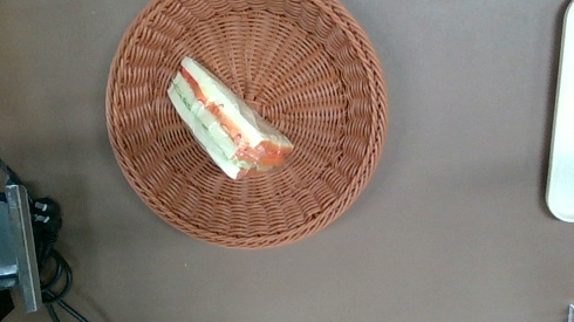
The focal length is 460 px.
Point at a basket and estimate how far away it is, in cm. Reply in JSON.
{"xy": [303, 206], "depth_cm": 52.5}
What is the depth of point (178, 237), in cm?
57.6
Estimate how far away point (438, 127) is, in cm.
52.4
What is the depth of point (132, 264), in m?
0.590
